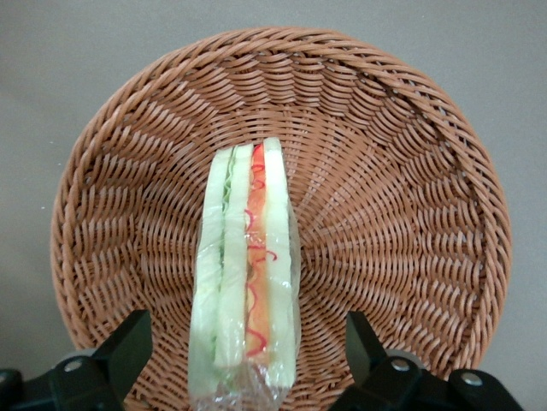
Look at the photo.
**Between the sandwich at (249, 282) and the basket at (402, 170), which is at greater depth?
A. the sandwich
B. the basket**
B.

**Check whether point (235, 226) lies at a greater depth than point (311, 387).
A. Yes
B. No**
B.

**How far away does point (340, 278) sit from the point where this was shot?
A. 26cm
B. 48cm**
A.

